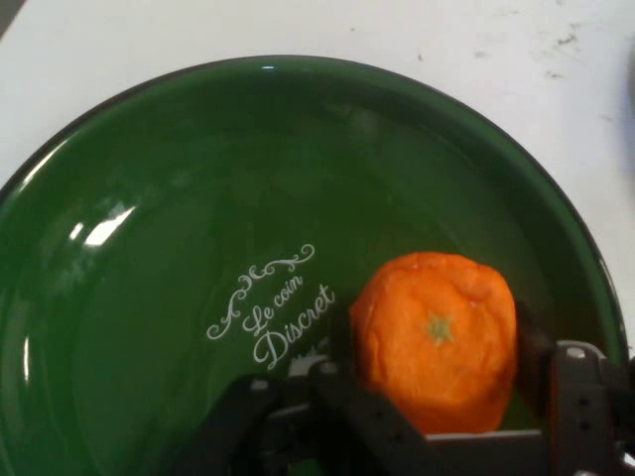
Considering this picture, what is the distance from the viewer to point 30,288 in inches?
8.37

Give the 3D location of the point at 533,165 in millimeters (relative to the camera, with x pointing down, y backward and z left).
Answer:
(-28, -233, -83)

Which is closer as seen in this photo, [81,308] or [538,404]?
[538,404]

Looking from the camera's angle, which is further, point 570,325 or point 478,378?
point 570,325

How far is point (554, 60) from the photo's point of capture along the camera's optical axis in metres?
0.30

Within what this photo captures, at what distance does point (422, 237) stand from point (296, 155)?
63 mm

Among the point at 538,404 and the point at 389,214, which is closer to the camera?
the point at 538,404

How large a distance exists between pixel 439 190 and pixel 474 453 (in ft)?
0.50

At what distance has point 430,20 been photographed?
12.06 inches

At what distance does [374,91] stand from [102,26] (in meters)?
0.14

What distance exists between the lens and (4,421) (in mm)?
191

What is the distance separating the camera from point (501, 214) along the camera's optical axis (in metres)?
0.24

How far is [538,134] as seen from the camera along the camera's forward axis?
0.28 m

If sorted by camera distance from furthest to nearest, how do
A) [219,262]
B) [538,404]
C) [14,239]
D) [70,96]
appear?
[70,96]
[219,262]
[14,239]
[538,404]

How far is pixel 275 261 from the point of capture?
237mm

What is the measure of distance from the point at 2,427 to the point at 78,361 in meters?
0.03

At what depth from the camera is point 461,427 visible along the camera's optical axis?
6.15 inches

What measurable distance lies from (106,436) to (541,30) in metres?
0.27

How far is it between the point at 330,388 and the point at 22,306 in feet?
0.44

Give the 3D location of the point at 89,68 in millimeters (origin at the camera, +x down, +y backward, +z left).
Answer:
(-77, -277, 104)

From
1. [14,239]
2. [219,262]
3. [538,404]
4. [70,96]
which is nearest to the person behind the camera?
[538,404]

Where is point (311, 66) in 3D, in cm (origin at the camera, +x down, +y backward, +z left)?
(-7.1, -24.9, 0.3)

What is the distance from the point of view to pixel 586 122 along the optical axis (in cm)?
28.4
